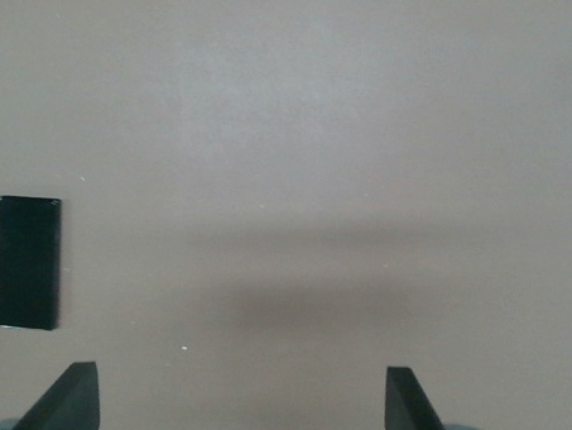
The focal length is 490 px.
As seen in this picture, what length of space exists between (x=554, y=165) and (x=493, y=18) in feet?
0.591

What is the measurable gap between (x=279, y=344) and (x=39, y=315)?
0.288m

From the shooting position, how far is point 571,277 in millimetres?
575

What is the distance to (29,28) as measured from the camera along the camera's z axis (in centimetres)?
54.0

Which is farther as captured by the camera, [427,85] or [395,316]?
[395,316]

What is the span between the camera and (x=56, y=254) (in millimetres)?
571

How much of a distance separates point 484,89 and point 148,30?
1.258ft

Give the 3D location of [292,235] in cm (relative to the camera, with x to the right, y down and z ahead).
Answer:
(0.7, 2.4, 57.1)

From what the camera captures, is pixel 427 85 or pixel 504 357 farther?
pixel 504 357

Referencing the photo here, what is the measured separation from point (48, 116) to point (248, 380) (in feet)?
1.274

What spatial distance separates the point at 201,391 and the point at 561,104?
0.537 metres

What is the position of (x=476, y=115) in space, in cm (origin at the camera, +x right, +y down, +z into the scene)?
(21.5, -11.2, 55.0)

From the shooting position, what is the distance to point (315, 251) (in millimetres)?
573

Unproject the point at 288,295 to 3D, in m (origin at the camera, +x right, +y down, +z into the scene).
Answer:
(0.003, 0.094, 0.581)

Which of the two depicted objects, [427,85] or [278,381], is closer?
[427,85]

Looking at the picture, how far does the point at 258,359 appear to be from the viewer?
591 millimetres

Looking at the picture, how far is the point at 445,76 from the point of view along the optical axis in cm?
54.4

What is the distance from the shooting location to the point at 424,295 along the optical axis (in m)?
0.579

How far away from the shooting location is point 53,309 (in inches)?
22.82

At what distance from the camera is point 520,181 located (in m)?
0.560

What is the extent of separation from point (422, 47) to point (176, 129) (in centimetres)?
29.2
